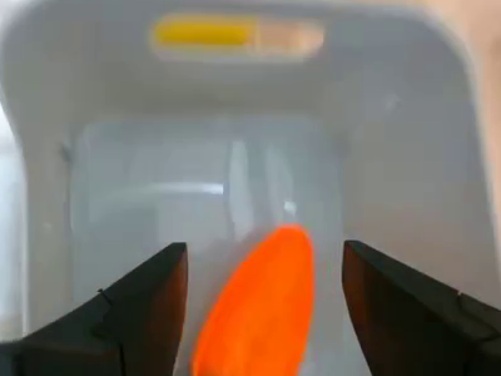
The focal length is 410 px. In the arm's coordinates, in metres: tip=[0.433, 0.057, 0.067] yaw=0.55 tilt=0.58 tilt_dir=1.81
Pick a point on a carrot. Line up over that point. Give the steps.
Carrot: at (254, 331)
Where the gripper would land: (214, 260)
Error right in the picture ~ 0.011 m
Error up in the picture ~ -0.027 m
Picture right, in the arm's axes = (cos(yaw), sin(yaw)) = (cos(0.55), sin(0.55)) = (0.853, 0.523)
Picture up, in the arm's axes = (-sin(yaw), cos(yaw)) = (-0.523, 0.853)
Move = error right * picture right + error up * picture up = 0.011 * (0.853, 0.523) + (-0.027) * (-0.523, 0.853) = (0.024, -0.017) m
New position = tip + move = (0.433, 0.057) + (0.024, -0.017) = (0.457, 0.040) m
Length of the move = sqrt(0.024**2 + (-0.017)**2) = 0.029 m
Lined up before moving (within 0.02 m)? 0.029 >= 0.02, so no
